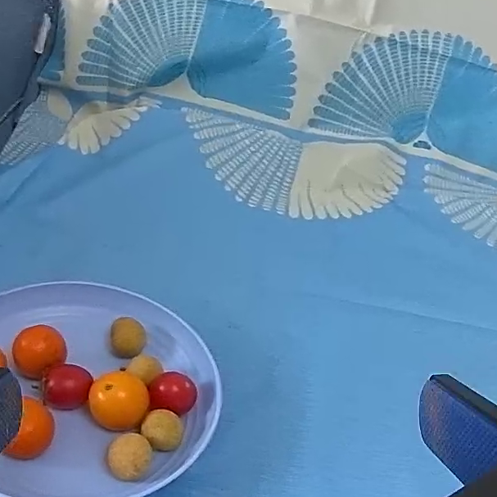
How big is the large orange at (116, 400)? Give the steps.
Real size: about 3.7 cm
Endpoints: (88, 400), (148, 400)
Size in the image = 148 - 88 = 60 px
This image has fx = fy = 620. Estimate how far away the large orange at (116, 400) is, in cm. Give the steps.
Distance = focal length * real size / size in the image = 620 * 3.7 / 60 = 38.2 cm
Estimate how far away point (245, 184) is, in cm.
62.0
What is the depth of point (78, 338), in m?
0.422
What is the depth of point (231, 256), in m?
0.544
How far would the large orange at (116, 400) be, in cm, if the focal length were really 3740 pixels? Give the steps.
Distance = focal length * real size / size in the image = 3740 * 3.7 / 60 = 230.6 cm
